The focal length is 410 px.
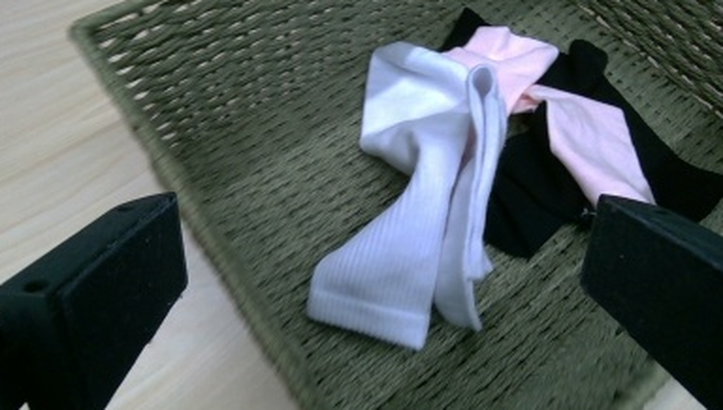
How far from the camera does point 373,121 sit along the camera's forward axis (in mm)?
303

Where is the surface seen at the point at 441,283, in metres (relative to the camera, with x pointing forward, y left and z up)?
(0.226, -0.044, -0.043)

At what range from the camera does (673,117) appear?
0.329 m

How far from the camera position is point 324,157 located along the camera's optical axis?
0.970 ft

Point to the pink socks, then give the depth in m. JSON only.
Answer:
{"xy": [588, 136], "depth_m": 0.286}

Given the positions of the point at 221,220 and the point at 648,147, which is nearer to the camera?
the point at 221,220

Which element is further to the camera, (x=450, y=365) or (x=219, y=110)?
(x=219, y=110)

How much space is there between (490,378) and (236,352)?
15.1 cm

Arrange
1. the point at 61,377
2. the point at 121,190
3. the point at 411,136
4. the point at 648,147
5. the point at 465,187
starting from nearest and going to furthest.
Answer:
the point at 61,377, the point at 465,187, the point at 411,136, the point at 121,190, the point at 648,147

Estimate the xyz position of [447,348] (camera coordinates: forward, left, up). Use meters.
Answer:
(0.244, -0.051, -0.086)

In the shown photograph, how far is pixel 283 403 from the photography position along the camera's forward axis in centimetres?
23.3

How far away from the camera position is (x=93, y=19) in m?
0.187

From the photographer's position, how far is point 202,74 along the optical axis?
0.248m

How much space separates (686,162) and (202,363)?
1.187ft

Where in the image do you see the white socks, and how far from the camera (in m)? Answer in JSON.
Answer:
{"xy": [428, 226], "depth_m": 0.225}

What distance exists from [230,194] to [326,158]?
7.1 cm

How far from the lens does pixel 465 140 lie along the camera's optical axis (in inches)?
9.90

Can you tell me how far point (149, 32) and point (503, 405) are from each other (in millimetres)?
280

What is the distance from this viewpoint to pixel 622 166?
282 mm
